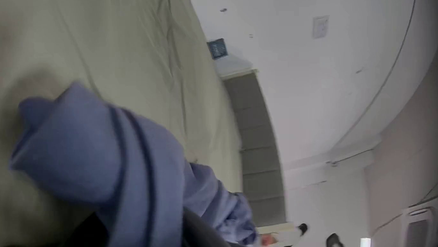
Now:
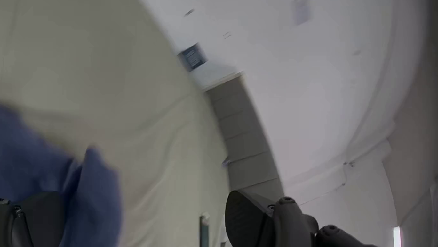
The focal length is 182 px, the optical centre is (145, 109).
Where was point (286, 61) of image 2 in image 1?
[297, 65]
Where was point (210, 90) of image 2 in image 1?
[227, 80]
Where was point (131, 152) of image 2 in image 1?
[211, 157]
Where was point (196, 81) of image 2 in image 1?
[214, 71]
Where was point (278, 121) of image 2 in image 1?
[278, 113]
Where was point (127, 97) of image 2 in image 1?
[207, 111]
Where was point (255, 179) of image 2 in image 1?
[261, 168]
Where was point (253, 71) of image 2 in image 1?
[267, 68]
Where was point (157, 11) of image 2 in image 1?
[194, 3]
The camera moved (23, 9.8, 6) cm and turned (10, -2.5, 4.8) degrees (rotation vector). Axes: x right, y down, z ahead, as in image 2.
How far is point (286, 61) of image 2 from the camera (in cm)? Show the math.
Same point in image 1: (297, 65)
Lens distortion: too large to triangulate
Depth by eye ≈ 119.8 cm
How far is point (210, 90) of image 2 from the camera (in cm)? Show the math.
Same point in image 1: (227, 80)
Lens distortion: too large to triangulate
Depth by eye ≈ 133.7 cm
